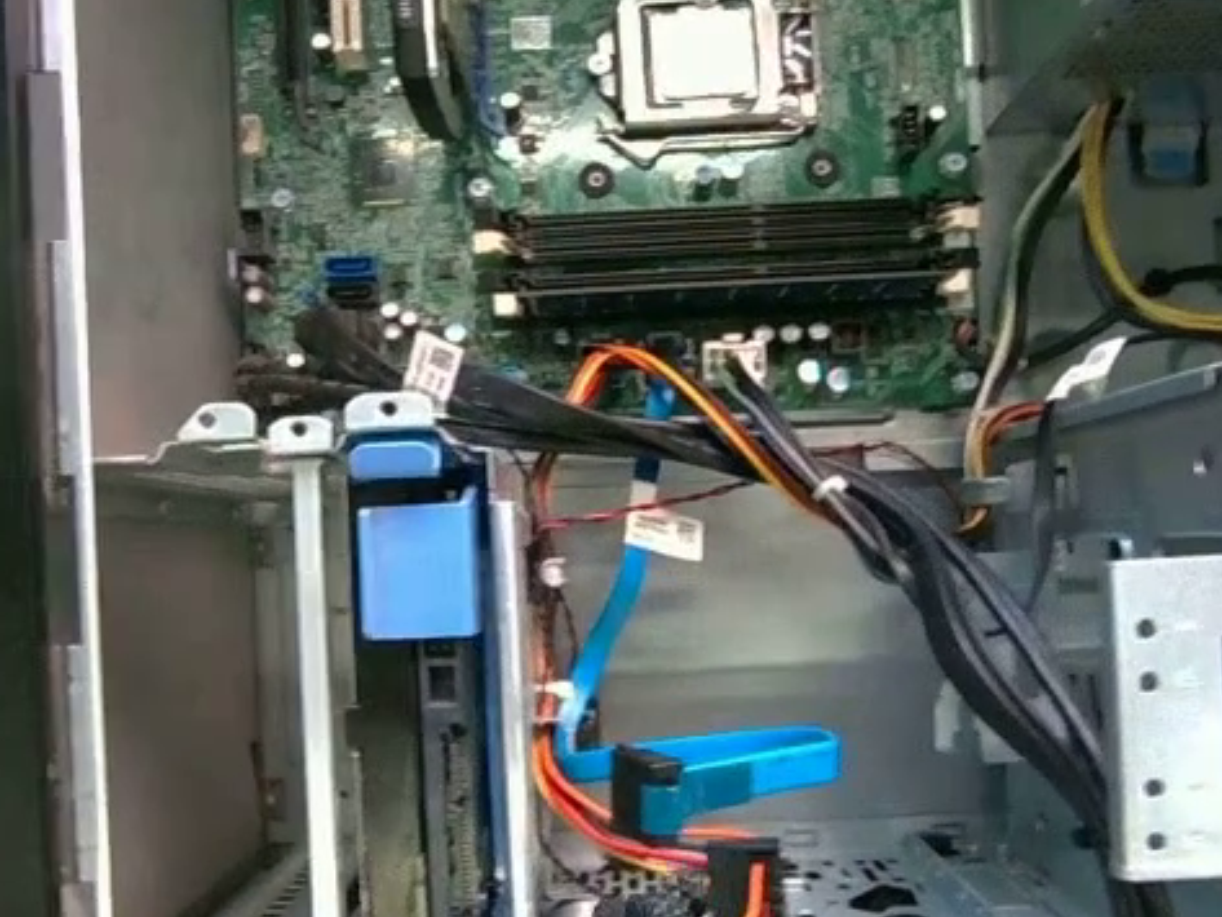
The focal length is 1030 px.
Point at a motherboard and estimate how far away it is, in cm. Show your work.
Pixel: (541, 135)
Endpoints: (238, 161), (972, 161)
Span in pixels = 972 - 238 = 734 px
Actual span ~ 24.3 cm
Distance = focal length * actual span / span in pixels = 1030 * 24.3 / 734 = 34.1 cm
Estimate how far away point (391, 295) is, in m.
0.340
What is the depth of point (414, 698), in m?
0.204
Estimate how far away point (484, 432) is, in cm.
27.9
